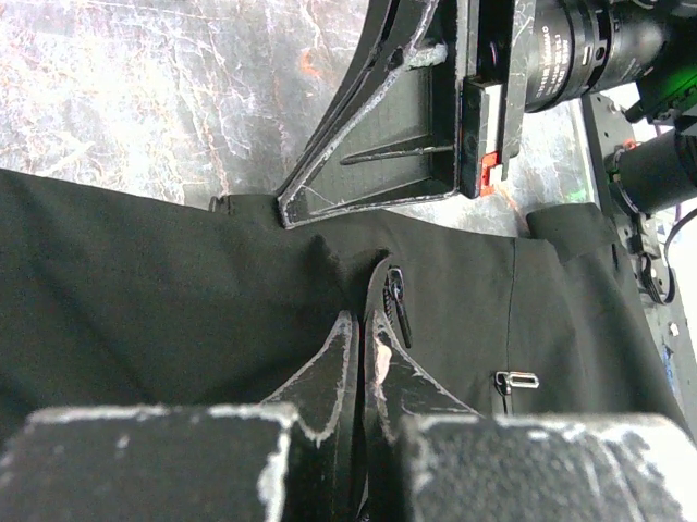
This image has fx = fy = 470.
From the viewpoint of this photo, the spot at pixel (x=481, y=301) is 28 cm away.
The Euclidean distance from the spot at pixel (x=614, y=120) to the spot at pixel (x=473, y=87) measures 34 cm.
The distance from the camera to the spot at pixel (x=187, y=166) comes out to 23 cm.
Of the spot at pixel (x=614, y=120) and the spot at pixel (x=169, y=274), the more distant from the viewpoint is the spot at pixel (x=614, y=120).
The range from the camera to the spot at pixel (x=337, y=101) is 20 cm.
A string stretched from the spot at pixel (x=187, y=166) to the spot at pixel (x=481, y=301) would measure 18 cm.
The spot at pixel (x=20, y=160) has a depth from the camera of 19 cm.
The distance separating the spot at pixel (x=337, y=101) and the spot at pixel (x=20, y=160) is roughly 13 cm.
